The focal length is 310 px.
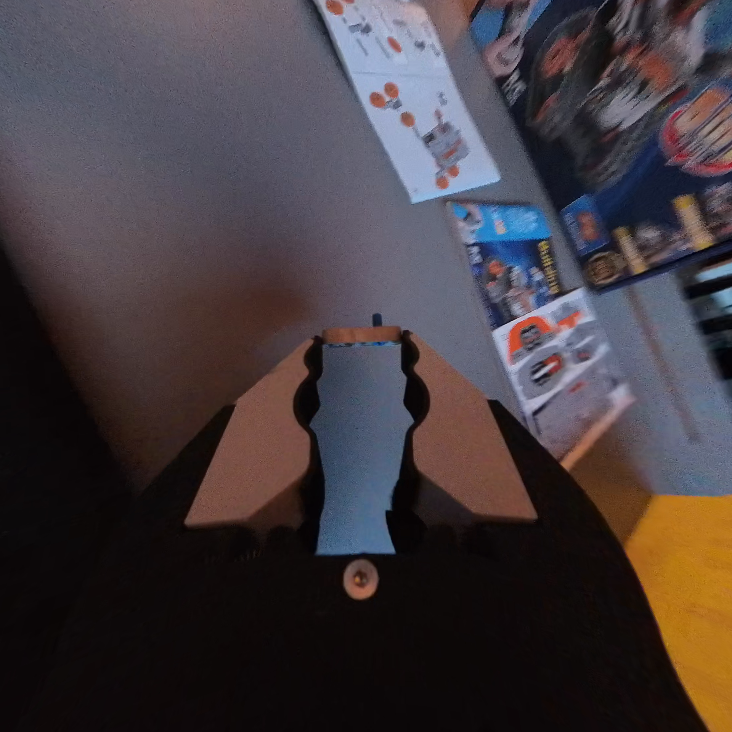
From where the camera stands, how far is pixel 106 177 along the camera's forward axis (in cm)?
14.2

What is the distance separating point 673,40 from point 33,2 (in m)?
0.396

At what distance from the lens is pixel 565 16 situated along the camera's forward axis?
0.868 ft

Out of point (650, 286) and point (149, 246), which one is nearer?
point (149, 246)

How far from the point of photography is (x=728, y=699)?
15.4 cm

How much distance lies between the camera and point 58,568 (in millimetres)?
95

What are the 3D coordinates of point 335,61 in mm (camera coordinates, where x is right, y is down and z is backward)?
(-22, -222, -224)

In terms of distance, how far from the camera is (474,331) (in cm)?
23.4

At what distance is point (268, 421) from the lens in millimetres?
87

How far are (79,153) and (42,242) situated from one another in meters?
0.047

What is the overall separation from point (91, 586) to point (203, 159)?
0.190 metres

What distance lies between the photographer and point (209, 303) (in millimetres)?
151

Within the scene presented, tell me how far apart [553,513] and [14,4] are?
288 millimetres

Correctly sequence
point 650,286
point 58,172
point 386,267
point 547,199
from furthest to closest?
point 650,286, point 547,199, point 386,267, point 58,172

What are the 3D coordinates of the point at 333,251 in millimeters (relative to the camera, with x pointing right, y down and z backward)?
(-20, -71, -190)

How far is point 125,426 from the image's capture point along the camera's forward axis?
126 mm

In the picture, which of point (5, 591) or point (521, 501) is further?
point (5, 591)

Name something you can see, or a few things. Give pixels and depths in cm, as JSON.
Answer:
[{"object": "orange disc", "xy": [358, 334], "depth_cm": 14.8}, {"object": "small blue peg", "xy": [375, 318], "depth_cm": 15.5}, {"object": "kit box", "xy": [618, 130], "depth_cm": 26.6}, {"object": "instruction sheet", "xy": [416, 107], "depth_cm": 25.4}, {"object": "booklet", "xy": [511, 261], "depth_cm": 26.8}]
